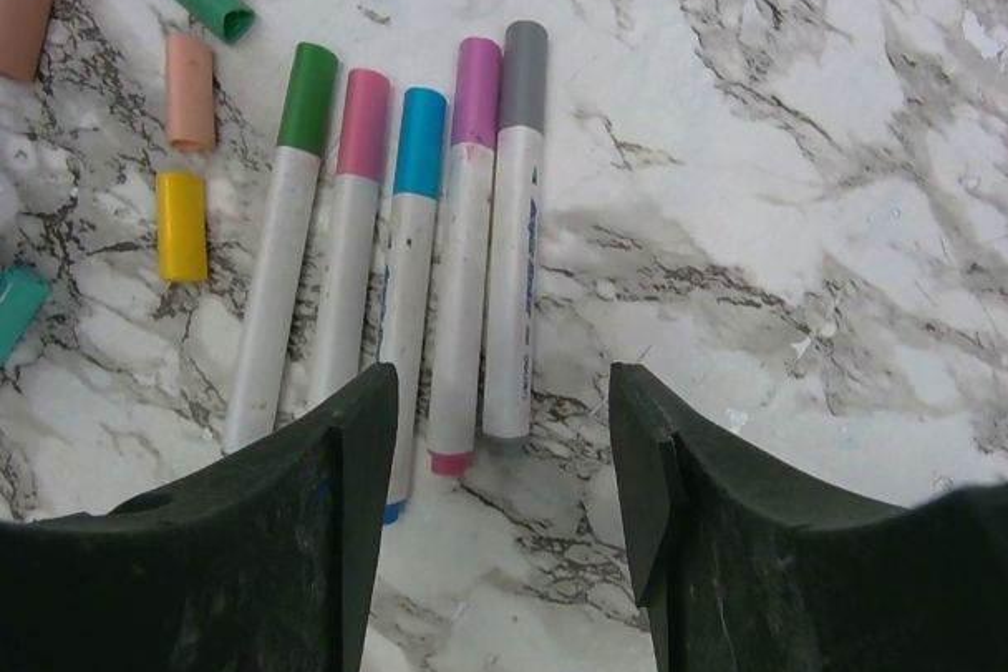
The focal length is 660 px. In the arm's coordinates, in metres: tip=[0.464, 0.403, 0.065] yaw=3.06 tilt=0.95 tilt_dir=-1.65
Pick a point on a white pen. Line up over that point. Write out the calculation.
White pen: pixel (470, 175)
Spot straight below the gripper: (507, 369)
Gap right in the picture ≈ -0.010 m
Gap up in the picture ≈ 0.053 m
Picture right, in the arm's axes = (cos(yaw), sin(yaw)) = (cos(3.06), sin(3.06)) = (-0.997, 0.082)
Picture up, in the arm's axes = (-sin(yaw), cos(yaw)) = (-0.082, -0.997)
Move = gap right × picture right + gap up × picture up = -0.010 × (-0.997, 0.082) + 0.053 × (-0.082, -0.997) = (0.006, -0.054) m
Goal = tip + move = (0.464, 0.403) + (0.006, -0.054) = (0.470, 0.349) m
Distance to move = √(0.006² + (-0.054)²) = 0.054 m
Lined up before moving (within 0.02 m)? 0.054 ≥ 0.02, so no
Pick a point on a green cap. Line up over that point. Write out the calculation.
Green cap: pixel (307, 105)
Spot straight below the gripper: (507, 369)
Gap right in the picture ≈ -0.056 m
Gap up in the picture ≈ 0.074 m
Picture right, in the arm's axes = (cos(yaw), sin(yaw)) = (cos(3.06), sin(3.06)) = (-0.997, 0.082)
Picture up, in the arm's axes = (-sin(yaw), cos(yaw)) = (-0.082, -0.997)
Move = gap right × picture right + gap up × picture up = -0.056 × (-0.997, 0.082) + 0.074 × (-0.082, -0.997) = (0.050, -0.078) m
Goal = tip + move = (0.464, 0.403) + (0.050, -0.078) = (0.514, 0.325) m
Distance to move = √(0.050² + (-0.078)²) = 0.093 m
Lined up before moving (within 0.02 m)? 0.093 ≥ 0.02, so no
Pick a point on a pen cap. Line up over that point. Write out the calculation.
Pen cap: pixel (183, 191)
Spot straight below the gripper: (507, 369)
Gap right in the picture ≈ -0.091 m
Gap up in the picture ≈ 0.050 m
Picture right, in the arm's axes = (cos(yaw), sin(yaw)) = (cos(3.06), sin(3.06)) = (-0.997, 0.082)
Picture up, in the arm's axes = (-sin(yaw), cos(yaw)) = (-0.082, -0.997)
Move = gap right × picture right + gap up × picture up = -0.091 × (-0.997, 0.082) + 0.050 × (-0.082, -0.997) = (0.087, -0.057) m
Goal = tip + move = (0.464, 0.403) + (0.087, -0.057) = (0.551, 0.346) m
Distance to move = √(0.087² + (-0.057)²) = 0.104 m
Lined up before moving (within 0.02 m)? 0.104 ≥ 0.02, so no
